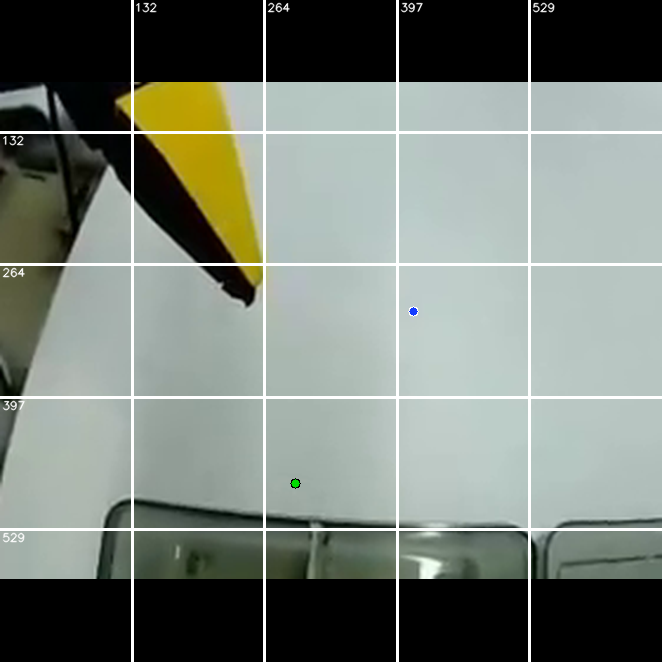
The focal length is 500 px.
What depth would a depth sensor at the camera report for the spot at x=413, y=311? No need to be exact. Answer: Approx. 8 inches.
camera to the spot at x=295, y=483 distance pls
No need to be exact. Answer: Approx. 7 inches.
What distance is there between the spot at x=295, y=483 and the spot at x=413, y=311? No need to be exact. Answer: Approx. 3 inches.
